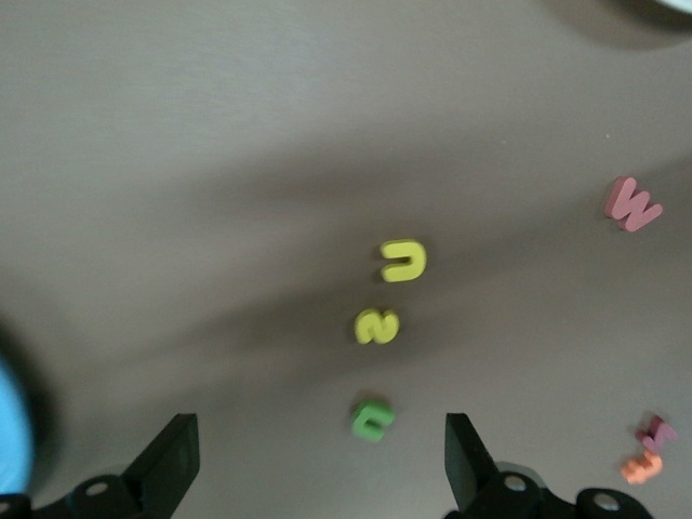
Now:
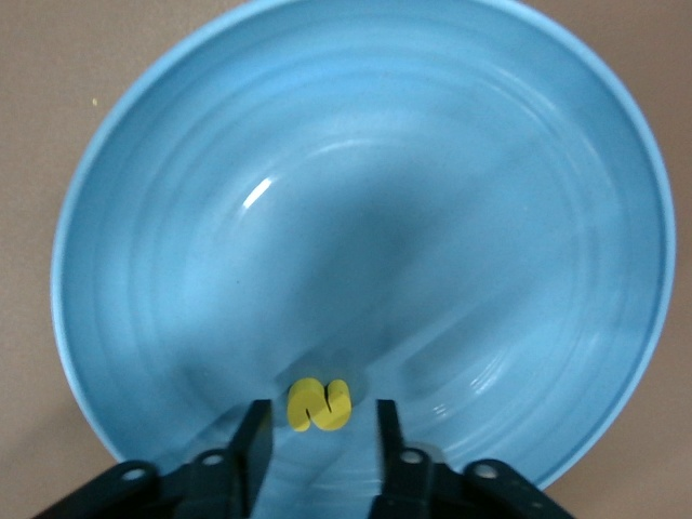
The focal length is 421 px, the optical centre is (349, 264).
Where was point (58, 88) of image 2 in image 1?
out of view
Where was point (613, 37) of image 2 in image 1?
[43, 308]
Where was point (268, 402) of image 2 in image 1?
on the gripper
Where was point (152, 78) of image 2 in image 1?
out of view
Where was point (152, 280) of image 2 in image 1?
out of view
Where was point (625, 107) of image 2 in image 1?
out of view
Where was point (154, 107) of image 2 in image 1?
out of view
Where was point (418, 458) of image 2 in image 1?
on the gripper
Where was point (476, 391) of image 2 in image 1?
out of view
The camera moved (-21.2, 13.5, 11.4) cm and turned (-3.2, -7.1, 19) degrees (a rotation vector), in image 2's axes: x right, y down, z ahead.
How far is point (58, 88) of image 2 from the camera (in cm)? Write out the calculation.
Match in image 1: out of view, so can't triangulate
Estimated depth ≈ 12.1 cm
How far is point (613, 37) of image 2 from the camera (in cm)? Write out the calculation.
Match in image 1: (43, 308)
Lens distortion: small
With the camera's turn undone = (43, 308) rotated by (3.2, 7.1, -19) degrees = (142, 363)
Shift in x = 142 - 613 = -471 px
Pixels from centre = 142 - 349 = -207 px
Depth = (focal length · move right - pixels from centre · move ahead) / shift = (421 · (-21.2) - (-207) · 11.4) / (-471) = (-8925.2 - (-2359.8)) / (-471) = -6565.4 / (-471) = 13.9 cm
